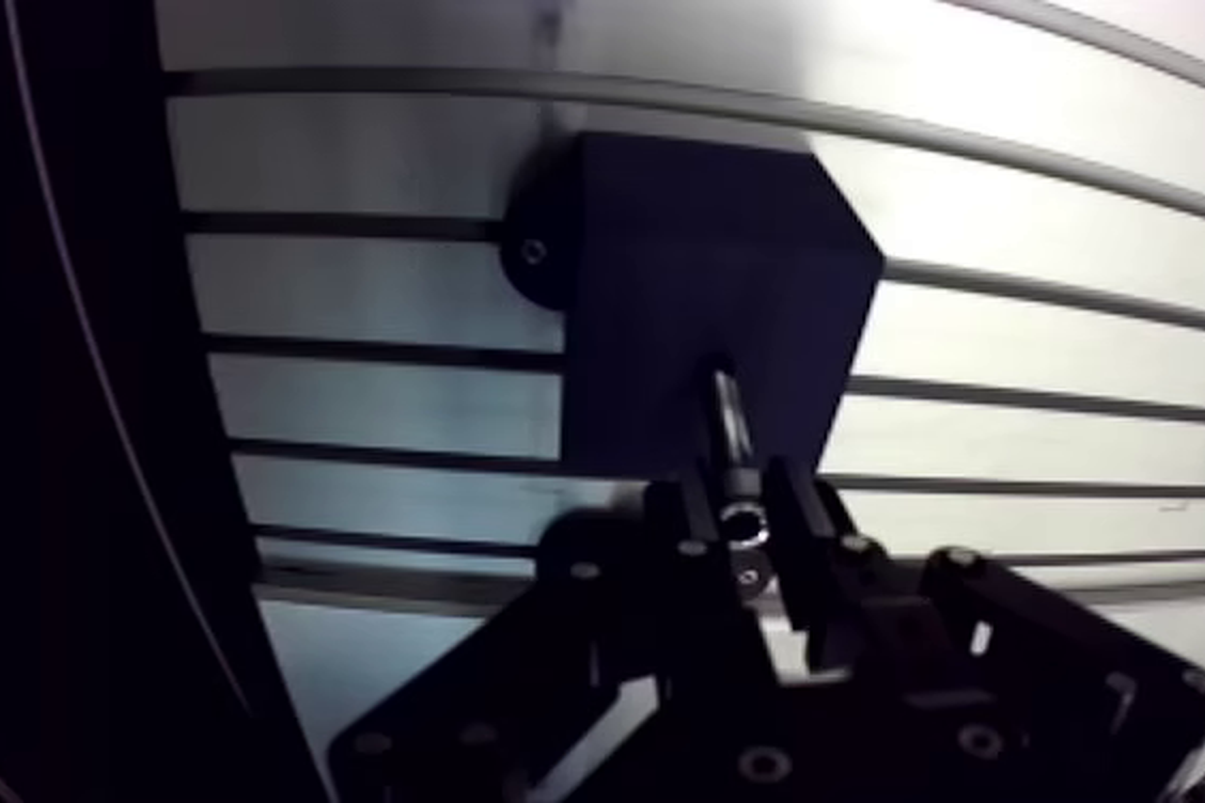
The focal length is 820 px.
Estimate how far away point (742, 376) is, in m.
0.209
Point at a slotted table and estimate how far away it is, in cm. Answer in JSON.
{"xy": [1101, 280], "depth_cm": 26.8}
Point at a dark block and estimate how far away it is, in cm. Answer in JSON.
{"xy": [706, 308], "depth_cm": 19.6}
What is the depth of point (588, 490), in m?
0.329
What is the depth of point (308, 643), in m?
0.374
